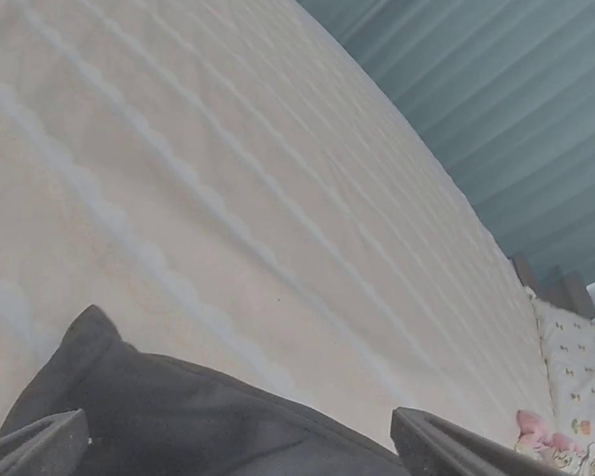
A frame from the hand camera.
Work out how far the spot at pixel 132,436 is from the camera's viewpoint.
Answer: From the viewpoint of this photo, the spot at pixel 132,436 is 122 mm away.
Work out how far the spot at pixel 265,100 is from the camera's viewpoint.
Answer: From the viewpoint of this photo, the spot at pixel 265,100 is 389 mm away.
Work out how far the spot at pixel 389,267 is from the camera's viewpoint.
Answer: From the viewpoint of this photo, the spot at pixel 389,267 is 400 mm away.
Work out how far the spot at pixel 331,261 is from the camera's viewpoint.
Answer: From the viewpoint of this photo, the spot at pixel 331,261 is 315 mm away.
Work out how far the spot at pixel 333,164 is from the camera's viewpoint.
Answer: From the viewpoint of this photo, the spot at pixel 333,164 is 429 mm away.
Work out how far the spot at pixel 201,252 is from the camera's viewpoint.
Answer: From the viewpoint of this photo, the spot at pixel 201,252 is 211 mm away.
